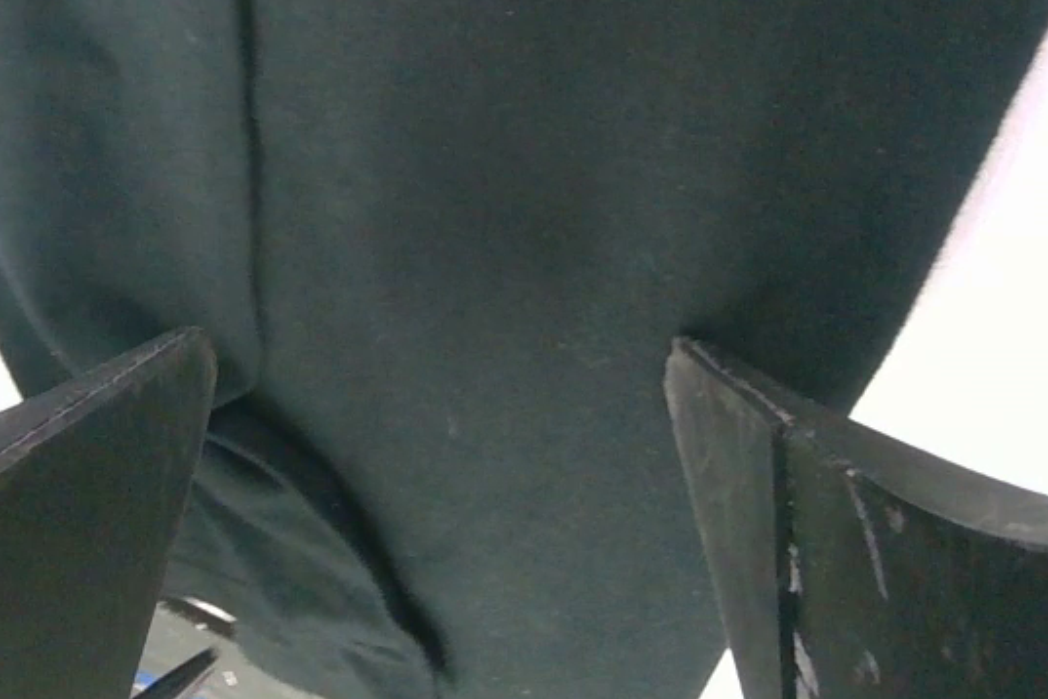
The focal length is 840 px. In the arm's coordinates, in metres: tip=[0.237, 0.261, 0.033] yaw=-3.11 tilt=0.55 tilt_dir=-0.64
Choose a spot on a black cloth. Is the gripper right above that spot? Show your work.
Black cloth: at (449, 88)
Where the gripper would land: (477, 314)
Offset right in the picture: about -0.005 m
Offset up in the picture: about 0.044 m
Picture right, in the arm's axes = (cos(yaw), sin(yaw)) = (cos(-3.11), sin(-3.11)) = (-1.000, -0.032)
Picture up, in the arm's axes = (-sin(yaw), cos(yaw)) = (0.032, -1.000)
Move = offset right * picture right + offset up * picture up = -0.005 * (-1.000, -0.032) + 0.044 * (0.032, -1.000) = (0.006, -0.044) m
Target = tip + move = (0.237, 0.261) + (0.006, -0.044) = (0.243, 0.217) m
Length of the move = sqrt(0.006^2 + (-0.044)^2) = 0.044 m
Lined up (within 0.02 m)? 0.044 >= 0.02, so no
